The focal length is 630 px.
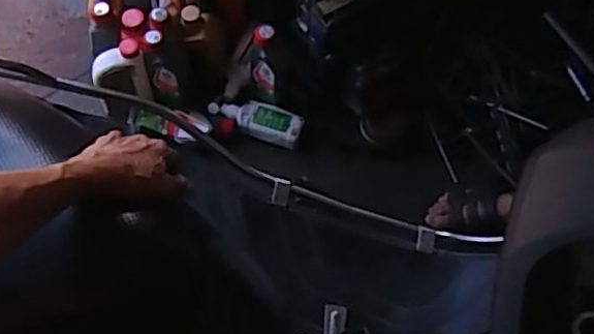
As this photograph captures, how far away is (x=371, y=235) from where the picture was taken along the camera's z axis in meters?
1.01

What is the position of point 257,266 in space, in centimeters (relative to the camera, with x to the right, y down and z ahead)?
(-6.1, 15.2, 96.4)

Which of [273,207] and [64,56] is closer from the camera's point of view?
[273,207]

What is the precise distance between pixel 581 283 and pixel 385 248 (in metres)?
0.53

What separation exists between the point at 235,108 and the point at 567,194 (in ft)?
3.46

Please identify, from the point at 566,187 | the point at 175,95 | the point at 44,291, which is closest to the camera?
the point at 566,187

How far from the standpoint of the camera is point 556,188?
461 mm

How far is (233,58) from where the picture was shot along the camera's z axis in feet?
4.87

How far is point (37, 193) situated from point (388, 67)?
1.04 m

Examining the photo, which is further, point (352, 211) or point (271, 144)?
point (271, 144)

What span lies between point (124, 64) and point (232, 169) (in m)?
0.46

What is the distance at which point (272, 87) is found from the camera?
1.39 metres

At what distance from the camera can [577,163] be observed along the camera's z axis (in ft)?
1.53

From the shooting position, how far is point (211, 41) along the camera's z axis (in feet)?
4.84

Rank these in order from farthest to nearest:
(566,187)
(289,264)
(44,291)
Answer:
(289,264)
(44,291)
(566,187)

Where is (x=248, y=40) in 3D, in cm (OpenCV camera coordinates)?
(-11.7, -29.9, 149.1)

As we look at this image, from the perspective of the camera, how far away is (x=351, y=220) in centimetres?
102.2

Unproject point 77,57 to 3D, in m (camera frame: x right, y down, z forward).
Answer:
(-0.538, -0.269, 1.507)

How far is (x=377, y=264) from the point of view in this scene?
3.273 feet

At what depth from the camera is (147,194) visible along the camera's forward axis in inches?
23.15

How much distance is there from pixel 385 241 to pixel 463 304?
0.14 m

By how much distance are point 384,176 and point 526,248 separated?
104.7 cm
